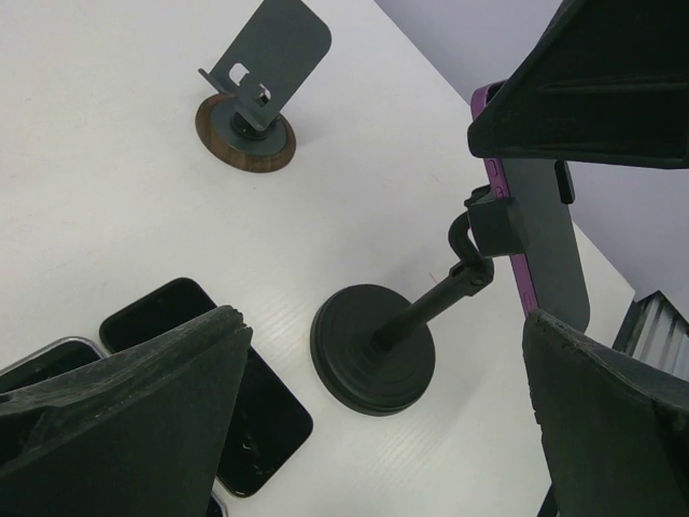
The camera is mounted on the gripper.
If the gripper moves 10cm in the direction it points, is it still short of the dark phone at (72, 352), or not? Nope
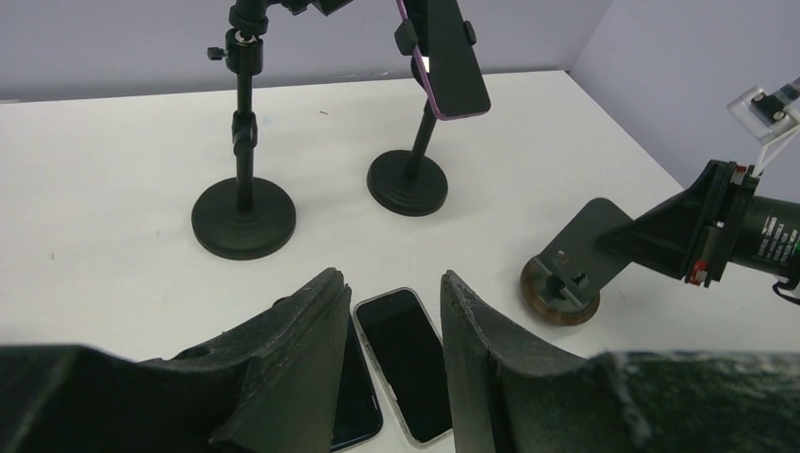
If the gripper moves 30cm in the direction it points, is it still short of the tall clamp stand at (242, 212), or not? Nope
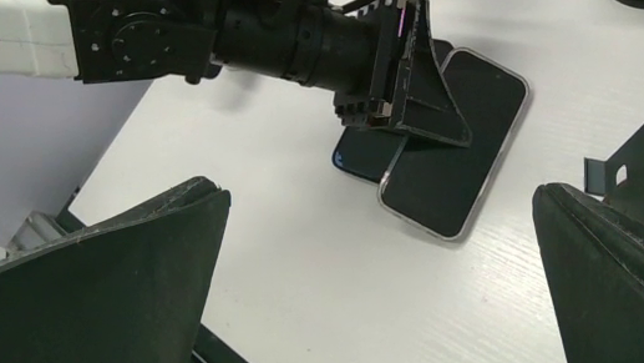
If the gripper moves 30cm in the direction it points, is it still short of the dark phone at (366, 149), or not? Nope
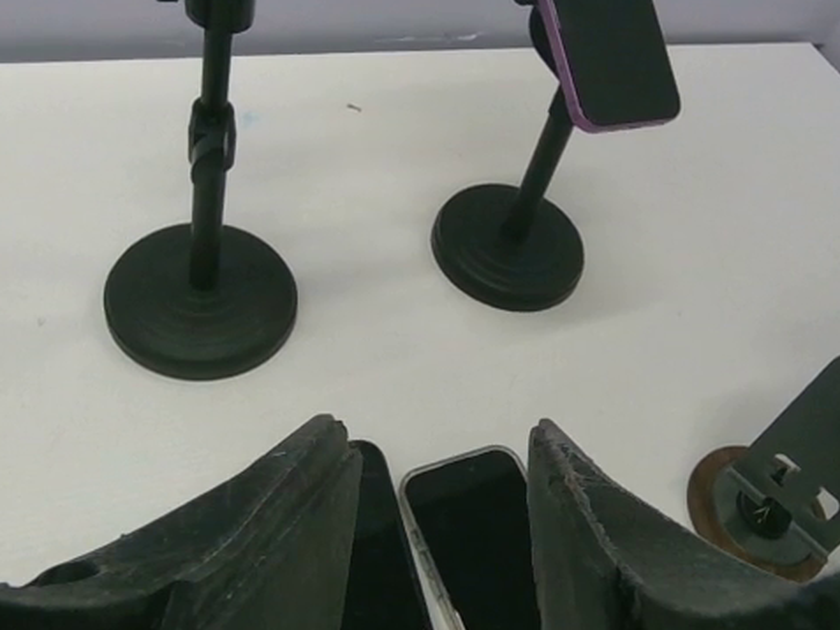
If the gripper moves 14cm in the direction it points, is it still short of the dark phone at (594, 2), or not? Yep
